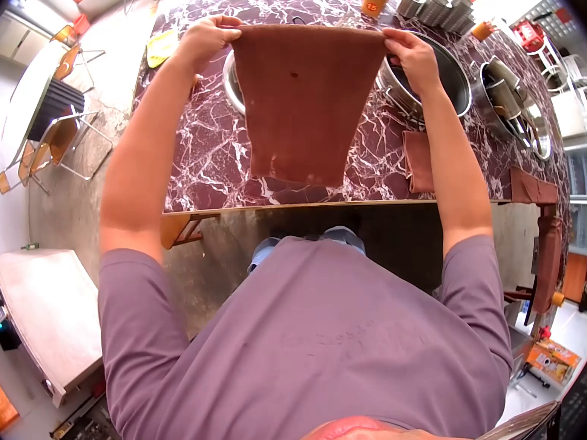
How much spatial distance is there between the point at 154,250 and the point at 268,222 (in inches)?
46.78

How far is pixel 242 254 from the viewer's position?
4.708ft

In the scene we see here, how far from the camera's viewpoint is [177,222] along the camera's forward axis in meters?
0.957

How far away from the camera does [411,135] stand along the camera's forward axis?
62.7 cm

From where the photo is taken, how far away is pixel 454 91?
59.1cm

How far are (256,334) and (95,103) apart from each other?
2466 mm

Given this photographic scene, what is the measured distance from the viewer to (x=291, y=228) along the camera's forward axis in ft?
4.553

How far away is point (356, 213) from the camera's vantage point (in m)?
1.407

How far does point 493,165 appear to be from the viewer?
654mm

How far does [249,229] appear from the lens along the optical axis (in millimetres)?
1428

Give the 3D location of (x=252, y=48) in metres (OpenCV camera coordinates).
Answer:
(-0.068, -0.299, 0.317)

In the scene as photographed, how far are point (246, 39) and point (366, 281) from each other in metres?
0.443

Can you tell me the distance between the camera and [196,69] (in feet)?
0.832

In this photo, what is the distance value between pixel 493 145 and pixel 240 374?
1.114 m

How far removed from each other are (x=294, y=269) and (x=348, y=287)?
88 mm

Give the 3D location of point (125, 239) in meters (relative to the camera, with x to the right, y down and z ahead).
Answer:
(-0.195, 0.022, 0.216)

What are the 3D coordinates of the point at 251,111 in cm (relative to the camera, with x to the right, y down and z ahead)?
(-9.2, -24.3, 47.0)
